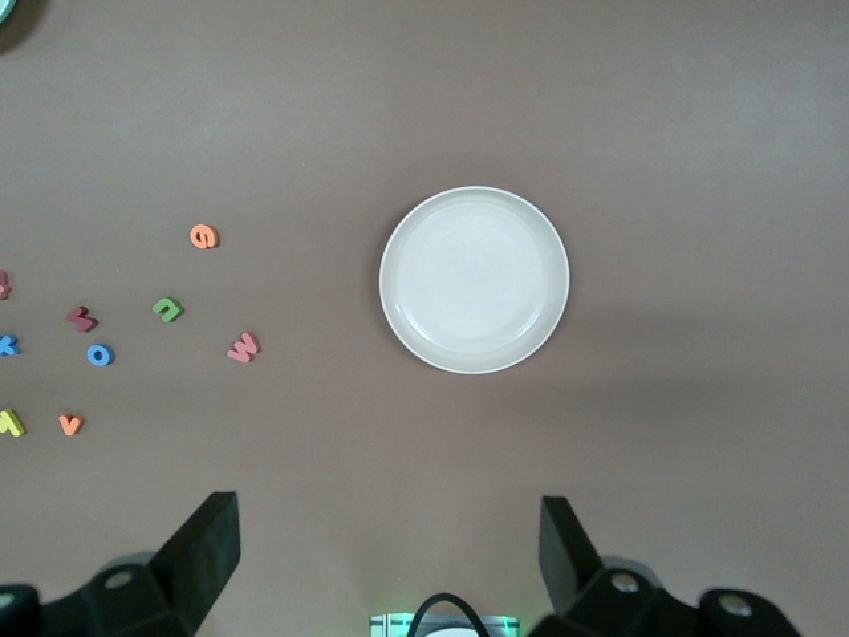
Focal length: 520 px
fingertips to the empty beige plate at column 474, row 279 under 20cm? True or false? false
